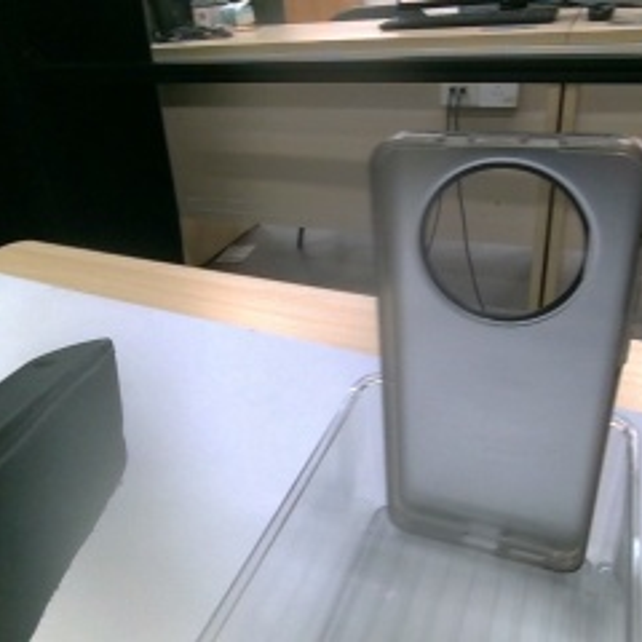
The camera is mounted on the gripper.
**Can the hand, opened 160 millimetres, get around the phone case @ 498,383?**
Yep.

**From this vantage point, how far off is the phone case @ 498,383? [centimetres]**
That's 20.1 centimetres.

